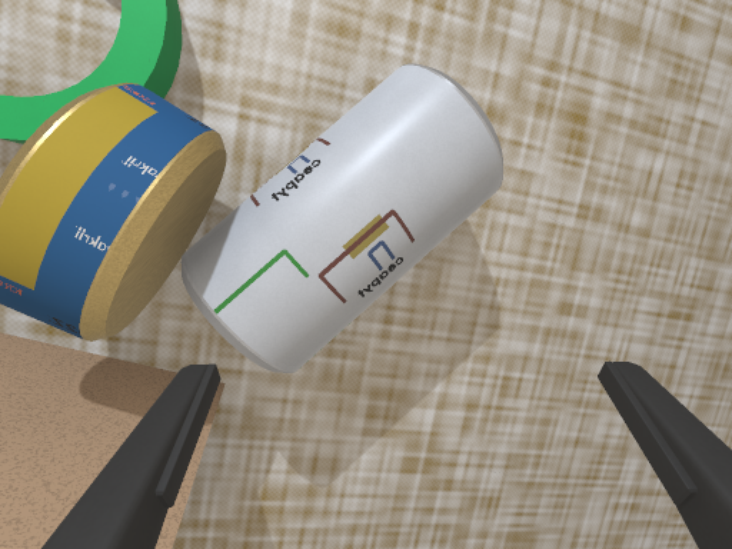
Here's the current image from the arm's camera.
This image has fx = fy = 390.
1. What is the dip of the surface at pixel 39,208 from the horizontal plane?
2 degrees
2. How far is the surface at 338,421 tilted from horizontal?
0 degrees
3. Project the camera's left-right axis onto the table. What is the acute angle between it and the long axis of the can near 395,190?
40 degrees
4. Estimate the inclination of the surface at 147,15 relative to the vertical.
90 degrees
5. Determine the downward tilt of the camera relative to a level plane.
75 degrees
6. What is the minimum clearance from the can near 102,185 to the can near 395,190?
4 millimetres
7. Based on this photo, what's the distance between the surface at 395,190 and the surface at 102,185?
85 millimetres
